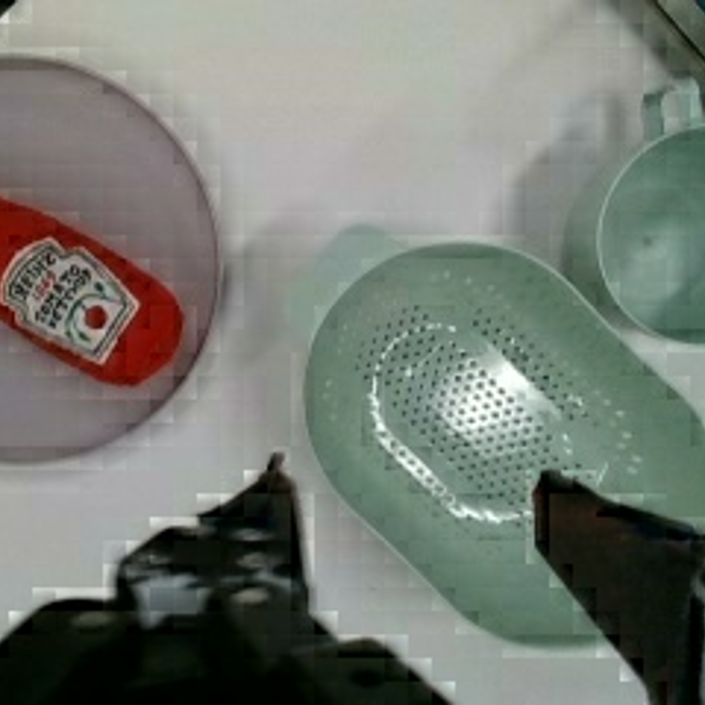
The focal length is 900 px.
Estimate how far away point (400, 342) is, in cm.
54.4
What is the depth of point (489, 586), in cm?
52.1
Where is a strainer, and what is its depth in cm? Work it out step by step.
Pixel: (506, 427)
Edges: (390, 546), (610, 326)
Size in pixels = sqrt((610 - 390)^2 + (546 - 326)^2) = 311 px
Actual size ≈ 17.5 cm
Depth = focal length * actual size / size in pixels = 900 * 17.5 / 311 = 50.6 cm
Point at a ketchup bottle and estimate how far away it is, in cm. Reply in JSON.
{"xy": [19, 277], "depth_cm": 51.7}
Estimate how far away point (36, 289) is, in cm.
51.6
